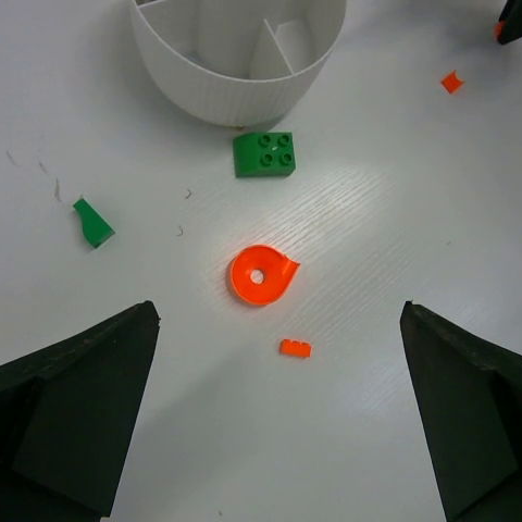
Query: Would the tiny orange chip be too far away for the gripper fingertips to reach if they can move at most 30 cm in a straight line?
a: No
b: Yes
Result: a
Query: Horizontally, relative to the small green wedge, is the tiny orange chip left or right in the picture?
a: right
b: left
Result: a
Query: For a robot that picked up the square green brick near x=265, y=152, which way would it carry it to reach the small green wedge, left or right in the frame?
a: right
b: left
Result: b
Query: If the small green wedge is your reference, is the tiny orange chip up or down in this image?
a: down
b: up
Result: a
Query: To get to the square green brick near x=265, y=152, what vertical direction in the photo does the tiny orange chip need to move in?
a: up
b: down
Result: a
